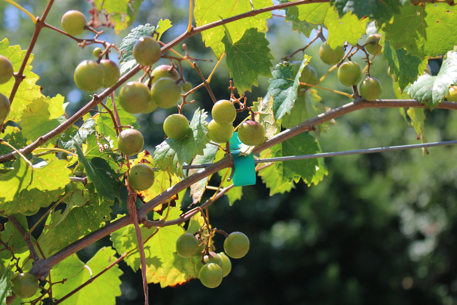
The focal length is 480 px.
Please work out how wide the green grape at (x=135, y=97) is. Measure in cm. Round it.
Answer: 2cm
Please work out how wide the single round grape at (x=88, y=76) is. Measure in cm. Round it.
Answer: 2cm
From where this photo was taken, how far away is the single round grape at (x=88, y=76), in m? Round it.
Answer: 0.33m
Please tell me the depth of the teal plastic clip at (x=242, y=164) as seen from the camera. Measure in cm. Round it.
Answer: 42cm
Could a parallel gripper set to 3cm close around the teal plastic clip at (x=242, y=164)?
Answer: yes
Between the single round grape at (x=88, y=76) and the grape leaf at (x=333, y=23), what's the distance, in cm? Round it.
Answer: 22cm
